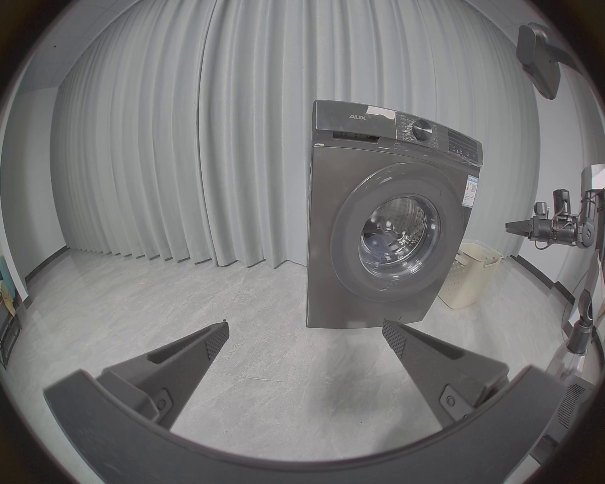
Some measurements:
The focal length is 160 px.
> Depth of the surface at <158, 192> from the viewer? Reply in plain English.
Maybe 34.0 inches.
> Distance between the surface at <279, 192> and the surface at <237, 298> please
Reply in plain English.
roughly 26.3 inches
> What's the camera's distance to the surface at <279, 192>? Reply in plain English.
That's 37.8 inches.
> What's the distance to the surface at <224, 144> from the camera position? Reply in plain English.
Its depth is about 32.0 inches.
> Quick check: how far is the surface at <224, 144> from the surface at <158, 192>? Reply in plain English.
Close to 22.9 inches.
> How far off is the surface at <264, 262> from whoever took this picture? Reply in plain English.
Its depth is about 46.9 inches.
> Estimate depth: the surface at <237, 298>. Reply in plain English.
It's roughly 33.6 inches from the lens.
> How far does the camera sit from the surface at <375, 179>? Reply in plain English.
That's 16.1 inches.
